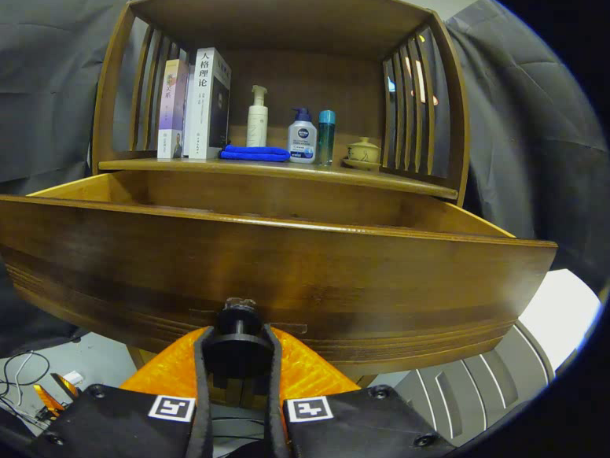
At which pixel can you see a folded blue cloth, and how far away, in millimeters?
(255,153), 454 millimeters

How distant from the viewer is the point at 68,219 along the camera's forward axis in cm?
11.3

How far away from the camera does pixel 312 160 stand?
52.0 cm

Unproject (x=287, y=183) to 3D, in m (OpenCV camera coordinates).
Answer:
(-0.026, -0.080, 0.393)

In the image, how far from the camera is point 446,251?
144mm

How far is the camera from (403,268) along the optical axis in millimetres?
145

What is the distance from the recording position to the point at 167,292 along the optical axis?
13.6 centimetres

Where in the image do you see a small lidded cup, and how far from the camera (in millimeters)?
[363,150], 521 millimeters

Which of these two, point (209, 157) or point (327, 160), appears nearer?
point (209, 157)

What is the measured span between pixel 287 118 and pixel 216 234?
545mm

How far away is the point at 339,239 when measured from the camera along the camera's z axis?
13.4cm

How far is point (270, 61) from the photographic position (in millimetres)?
516

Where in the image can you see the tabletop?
[404, 180]

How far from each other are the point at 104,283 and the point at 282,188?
30.6cm

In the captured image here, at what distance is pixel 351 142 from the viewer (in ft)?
1.976

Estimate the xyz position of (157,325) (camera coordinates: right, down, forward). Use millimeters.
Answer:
(-97, 77, 143)

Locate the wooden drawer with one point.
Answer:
[270,273]

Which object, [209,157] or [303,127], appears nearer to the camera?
[209,157]

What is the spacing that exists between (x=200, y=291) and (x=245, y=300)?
0.027 meters

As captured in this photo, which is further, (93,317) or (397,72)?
(397,72)

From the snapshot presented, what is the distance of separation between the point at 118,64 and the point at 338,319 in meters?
0.480
